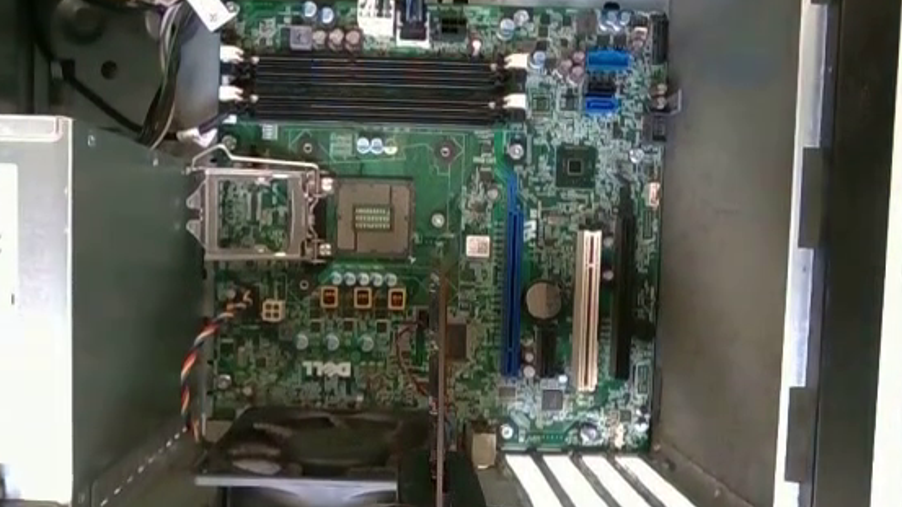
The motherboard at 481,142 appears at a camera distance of 34.9 cm.
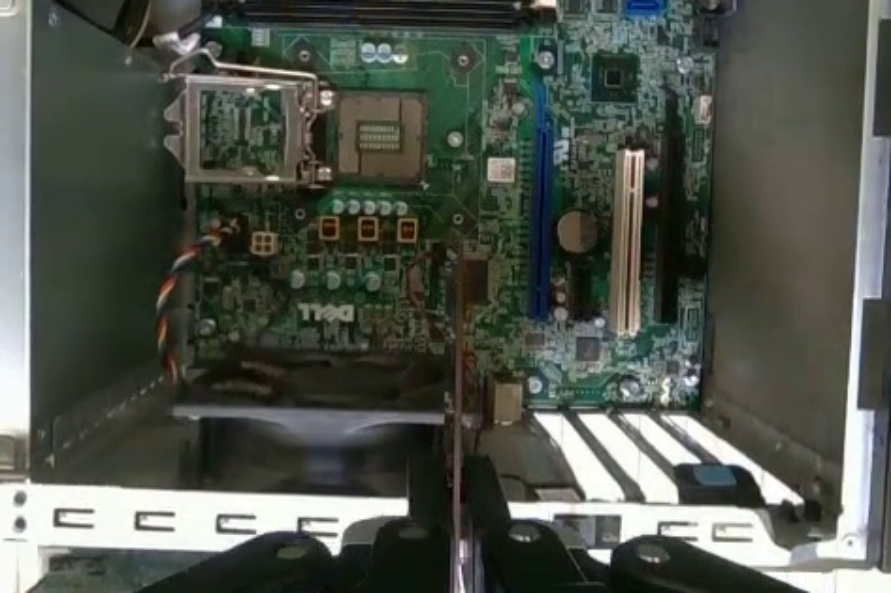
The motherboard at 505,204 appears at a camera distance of 35.2 cm.
